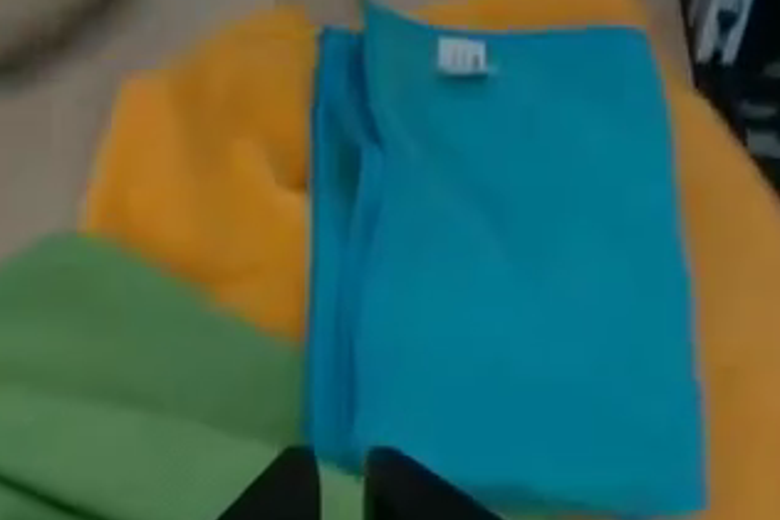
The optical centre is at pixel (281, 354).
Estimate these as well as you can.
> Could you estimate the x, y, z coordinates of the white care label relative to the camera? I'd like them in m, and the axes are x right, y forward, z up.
[0.075, 0.327, 0.123]
